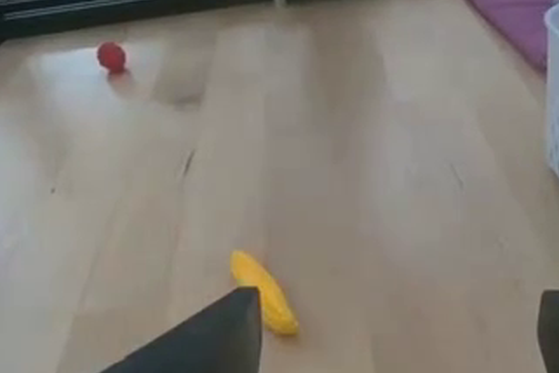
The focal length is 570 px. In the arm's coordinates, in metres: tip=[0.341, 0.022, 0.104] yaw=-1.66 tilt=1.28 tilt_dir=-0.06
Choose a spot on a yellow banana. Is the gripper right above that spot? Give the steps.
Yellow banana: at (248, 272)
Where the gripper would land: below the image
Error right in the image ≈ -0.074 m
Error up in the image ≈ 0.130 m
Image right, in the arm's axes = (cos(yaw), sin(yaw)) = (cos(-1.66), sin(-1.66)) = (-0.089, -0.996)
Image up, in the arm's axes = (-sin(yaw), cos(yaw)) = (0.996, -0.089)
Move = error right × image right + error up × image up = -0.074 × (-0.089, -0.996) + 0.130 × (0.996, -0.089) = (0.136, 0.062) m
Target = tip + move = (0.341, 0.022) + (0.136, 0.062) = (0.477, 0.084) m
Distance to move = √(0.136² + 0.062²) = 0.149 m
Lined up (within 0.02 m)? 0.149 ≥ 0.02, so no
